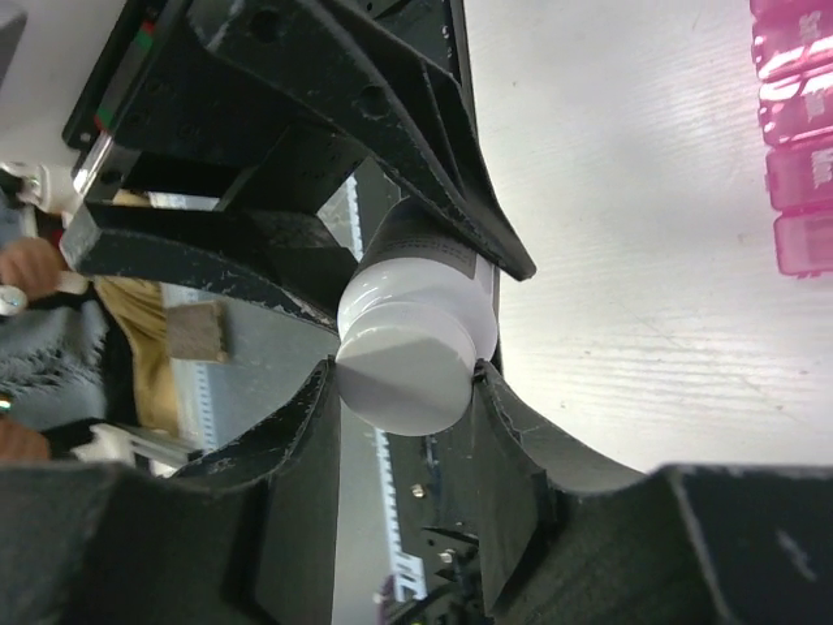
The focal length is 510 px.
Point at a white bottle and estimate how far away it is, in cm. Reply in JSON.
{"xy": [418, 318], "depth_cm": 13.1}
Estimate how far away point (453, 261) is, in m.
0.149
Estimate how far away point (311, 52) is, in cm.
11.6
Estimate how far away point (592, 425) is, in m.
0.313
